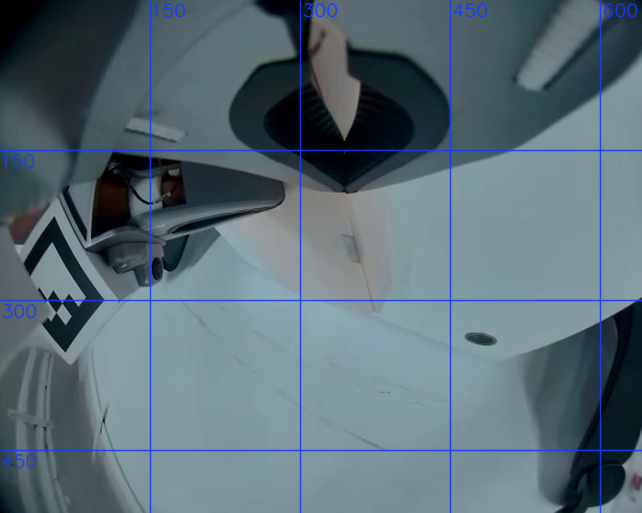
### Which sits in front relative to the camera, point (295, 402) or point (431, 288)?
point (431, 288)

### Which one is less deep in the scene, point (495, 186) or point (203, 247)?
point (495, 186)

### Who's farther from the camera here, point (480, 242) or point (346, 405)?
point (346, 405)

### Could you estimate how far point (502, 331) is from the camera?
about 21.1 cm

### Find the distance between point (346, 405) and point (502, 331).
about 39.3 cm

